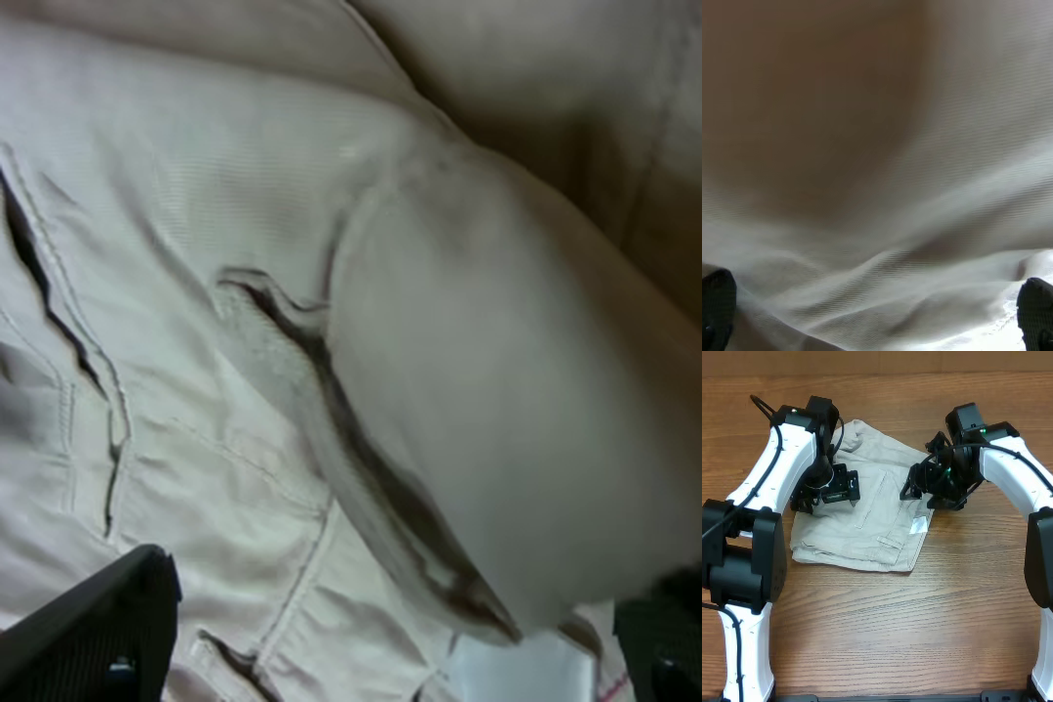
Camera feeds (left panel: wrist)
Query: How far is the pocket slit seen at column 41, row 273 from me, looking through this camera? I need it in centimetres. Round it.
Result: ~15 cm
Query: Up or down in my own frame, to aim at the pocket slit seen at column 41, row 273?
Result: Up
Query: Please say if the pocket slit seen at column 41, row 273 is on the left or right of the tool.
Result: Left
